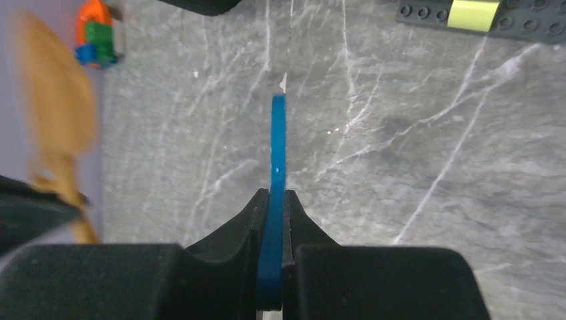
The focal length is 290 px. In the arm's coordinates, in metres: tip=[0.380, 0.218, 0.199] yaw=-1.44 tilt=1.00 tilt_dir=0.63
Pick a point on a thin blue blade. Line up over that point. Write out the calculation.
Thin blue blade: pixel (267, 285)
Spot straight below the gripper: (393, 171)
Offset right in the image ≈ 0.034 m (as if seen from straight overhead; perspective puts the point's pixel left of the landing spot)
Offset up in the image ≈ -0.020 m
Image right, in the arm's axes = (cos(yaw), sin(yaw)) = (cos(-1.44), sin(-1.44)) = (0.130, -0.991)
Image up, in the arm's axes = (-sin(yaw), cos(yaw)) = (0.991, 0.130)
Move = offset right * image right + offset up * image up = 0.034 * (0.130, -0.991) + (-0.020) * (0.991, 0.130) = (-0.015, -0.036) m
Goal = tip + move = (0.380, 0.218) + (-0.015, -0.036) = (0.365, 0.182) m
Distance to move = sqrt((-0.015)^2 + (-0.036)^2) = 0.039 m
Lined up to begin with (within 0.02 m)? 0.039 >= 0.02, so no
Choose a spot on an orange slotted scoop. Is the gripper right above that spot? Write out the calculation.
Orange slotted scoop: pixel (59, 109)
Spot straight below the gripper: (393, 171)
Offset right in the image ≈ -0.158 m
Offset up in the image ≈ 0.052 m
Image right, in the arm's axes = (cos(yaw), sin(yaw)) = (cos(-1.44), sin(-1.44)) = (0.130, -0.991)
Image up, in the arm's axes = (-sin(yaw), cos(yaw)) = (0.991, 0.130)
Move = offset right * image right + offset up * image up = -0.158 * (0.130, -0.991) + 0.052 * (0.991, 0.130) = (0.031, 0.163) m
Goal = tip + move = (0.380, 0.218) + (0.031, 0.163) = (0.411, 0.381) m
Distance to move = sqrt(0.031^2 + 0.163^2) = 0.166 m
Lined up (within 0.02 m)? 0.166 >= 0.02, so no
